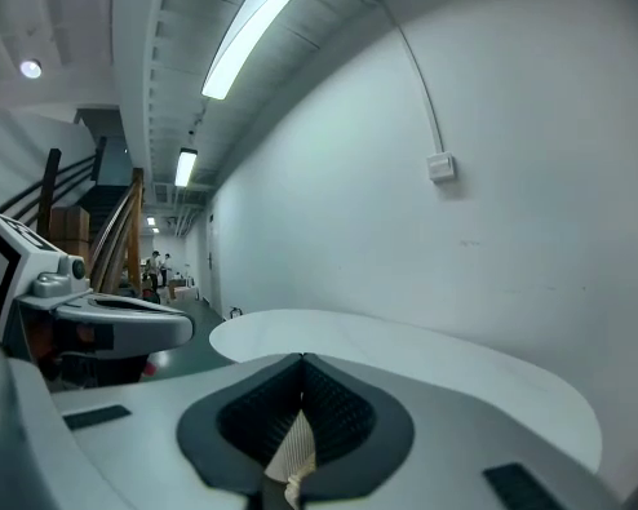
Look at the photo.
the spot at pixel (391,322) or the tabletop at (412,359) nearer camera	tabletop at (412,359)
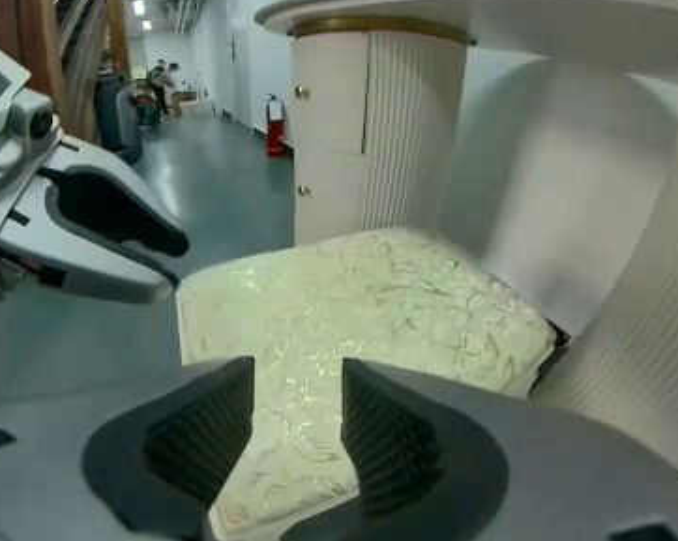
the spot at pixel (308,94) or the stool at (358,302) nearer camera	stool at (358,302)
